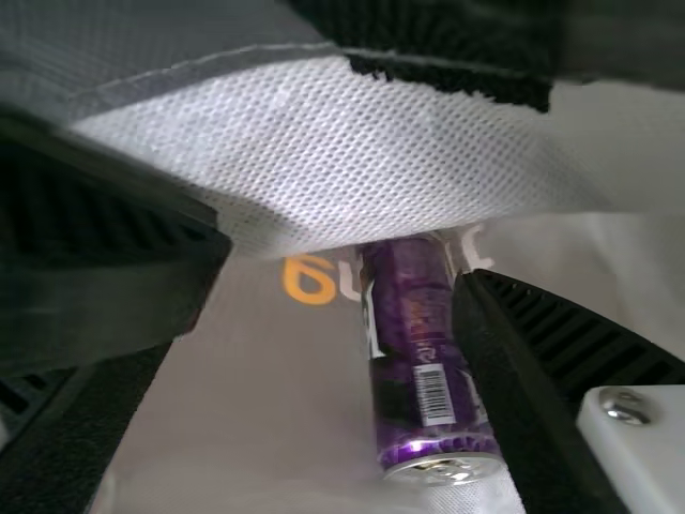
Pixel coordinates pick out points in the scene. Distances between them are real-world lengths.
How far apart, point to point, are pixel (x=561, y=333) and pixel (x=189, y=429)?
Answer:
18.3 centimetres
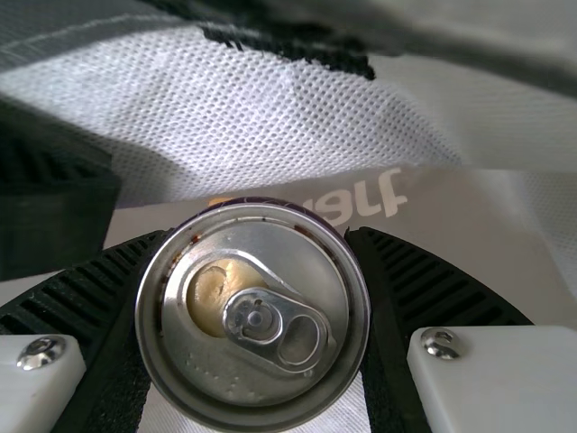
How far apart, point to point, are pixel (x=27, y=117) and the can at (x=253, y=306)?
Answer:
5.9 centimetres
